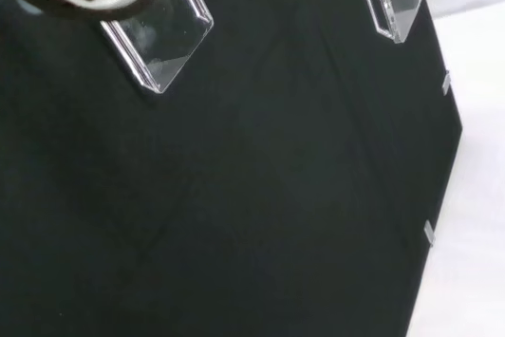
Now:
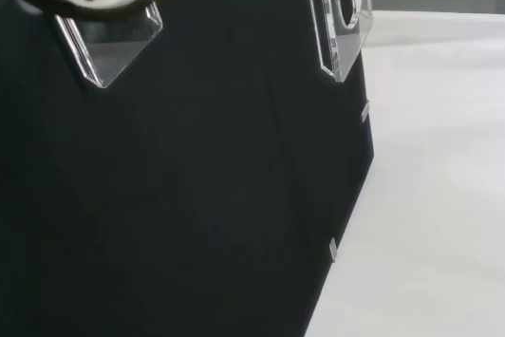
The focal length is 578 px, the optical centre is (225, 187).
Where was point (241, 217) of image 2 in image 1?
[322, 208]
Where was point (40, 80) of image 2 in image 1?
[97, 92]
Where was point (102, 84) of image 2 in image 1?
[159, 90]
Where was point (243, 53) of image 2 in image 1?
[302, 40]
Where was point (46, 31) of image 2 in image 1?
[98, 43]
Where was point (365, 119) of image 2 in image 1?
[448, 90]
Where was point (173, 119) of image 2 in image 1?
[236, 115]
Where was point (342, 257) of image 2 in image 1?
[440, 240]
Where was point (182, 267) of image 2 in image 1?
[266, 264]
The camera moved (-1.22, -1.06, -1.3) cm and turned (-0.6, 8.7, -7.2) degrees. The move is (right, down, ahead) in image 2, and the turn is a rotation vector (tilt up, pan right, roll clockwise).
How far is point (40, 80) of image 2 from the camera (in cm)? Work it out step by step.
In image 1: (97, 92)
Lens distortion: small
Corrected for the turn = (97, 92) rotated by (0.6, -8.7, 7.2) degrees = (15, 60)
Parallax in x = 15 - 40 = -25 px
Pixels from centre = 15 - 225 = -210 px
Depth = (focal length * move right - pixels from centre * move ahead) / parallax = (578 * (-1.22) - (-210) * (-1.3)) / (-25) = (-705.16 - 273) / (-25) = -978.16 / (-25) = 39.1 cm
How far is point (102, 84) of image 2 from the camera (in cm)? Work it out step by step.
In image 1: (159, 90)
Lens distortion: small
Corrected for the turn = (159, 90) rotated by (0.6, -8.7, 7.2) degrees = (81, 68)
Parallax in x = 81 - 102 = -21 px
Pixels from centre = 81 - 225 = -144 px
Depth = (focal length * move right - pixels from centre * move ahead) / parallax = (578 * (-1.22) - (-144) * (-1.3)) / (-21) = (-705.16 - 187.2) / (-21) = -892.36 / (-21) = 42.5 cm
